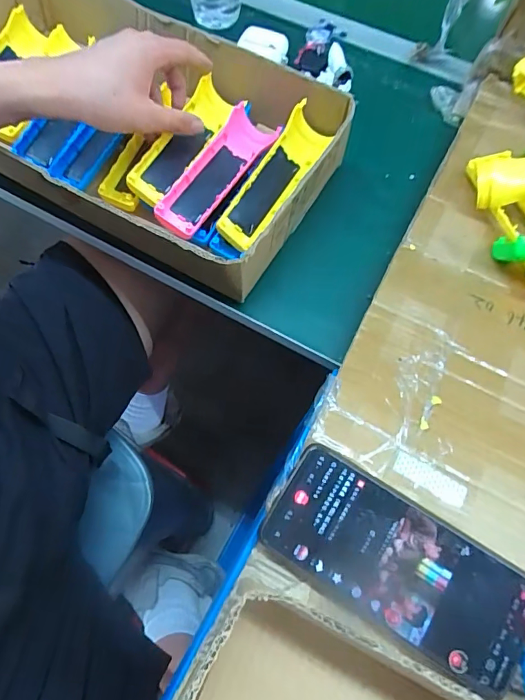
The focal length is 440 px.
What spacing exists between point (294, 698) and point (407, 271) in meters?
0.347

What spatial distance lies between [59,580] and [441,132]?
24.96 inches

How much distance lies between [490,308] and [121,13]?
0.495 m

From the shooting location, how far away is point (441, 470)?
0.318 m

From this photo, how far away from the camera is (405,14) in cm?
81.9

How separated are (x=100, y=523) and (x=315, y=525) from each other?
35.8cm

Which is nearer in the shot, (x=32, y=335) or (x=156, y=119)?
(x=156, y=119)

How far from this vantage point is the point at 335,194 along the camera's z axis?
48.6 cm

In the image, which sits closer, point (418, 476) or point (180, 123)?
point (418, 476)

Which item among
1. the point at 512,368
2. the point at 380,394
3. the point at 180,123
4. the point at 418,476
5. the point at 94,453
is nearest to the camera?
the point at 418,476

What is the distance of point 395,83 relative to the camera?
575mm

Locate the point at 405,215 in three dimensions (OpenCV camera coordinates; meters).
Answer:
(0.144, -0.137, 0.467)

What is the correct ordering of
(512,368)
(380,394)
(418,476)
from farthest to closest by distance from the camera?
(512,368) → (380,394) → (418,476)

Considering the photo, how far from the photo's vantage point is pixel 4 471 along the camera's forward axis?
0.353 m

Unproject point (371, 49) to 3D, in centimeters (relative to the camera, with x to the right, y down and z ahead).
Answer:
(13.7, -38.5, 59.2)

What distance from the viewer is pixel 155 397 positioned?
0.762m

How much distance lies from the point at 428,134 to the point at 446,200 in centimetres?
12.5

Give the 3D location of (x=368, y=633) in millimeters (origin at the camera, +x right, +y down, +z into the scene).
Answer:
(63, 171, 263)

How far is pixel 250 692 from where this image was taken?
0.817ft

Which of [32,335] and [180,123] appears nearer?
[180,123]

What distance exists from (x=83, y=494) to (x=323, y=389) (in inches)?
11.69

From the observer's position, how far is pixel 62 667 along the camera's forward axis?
37.6 centimetres

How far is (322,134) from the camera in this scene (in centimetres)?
47.1
